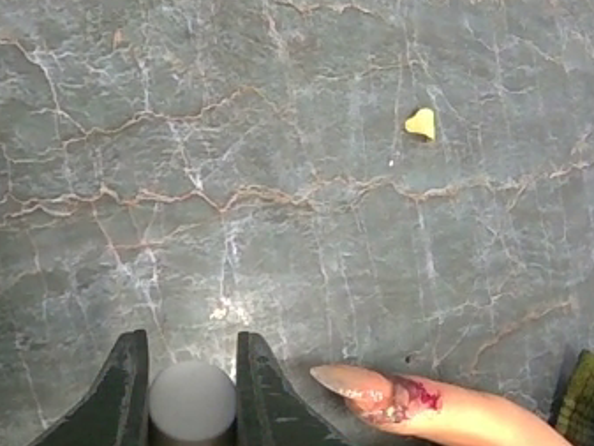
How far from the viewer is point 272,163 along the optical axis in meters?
0.206

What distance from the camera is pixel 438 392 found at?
0.216m

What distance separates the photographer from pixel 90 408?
0.331 feet

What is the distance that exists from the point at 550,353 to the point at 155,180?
17.3 centimetres

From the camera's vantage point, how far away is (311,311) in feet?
0.695

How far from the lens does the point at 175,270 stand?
184 mm

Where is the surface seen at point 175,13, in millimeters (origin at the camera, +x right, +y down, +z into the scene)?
(-30, -52, 188)

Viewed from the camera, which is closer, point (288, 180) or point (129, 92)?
point (129, 92)

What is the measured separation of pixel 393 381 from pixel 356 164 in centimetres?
6.3

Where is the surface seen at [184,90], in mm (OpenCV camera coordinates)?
(-28, -33, 189)

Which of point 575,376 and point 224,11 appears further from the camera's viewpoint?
point 575,376

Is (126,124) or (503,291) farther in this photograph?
(503,291)

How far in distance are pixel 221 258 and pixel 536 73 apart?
0.155 meters

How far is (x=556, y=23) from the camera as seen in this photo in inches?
11.78

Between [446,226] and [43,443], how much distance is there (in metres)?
0.182

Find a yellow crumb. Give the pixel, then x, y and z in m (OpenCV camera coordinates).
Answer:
[420, 124], at (0.037, -0.030, 0.244)

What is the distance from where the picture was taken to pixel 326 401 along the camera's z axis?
20.1 centimetres

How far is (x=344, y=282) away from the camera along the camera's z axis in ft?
0.724

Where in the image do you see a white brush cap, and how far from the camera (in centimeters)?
(191, 406), 12.4 centimeters
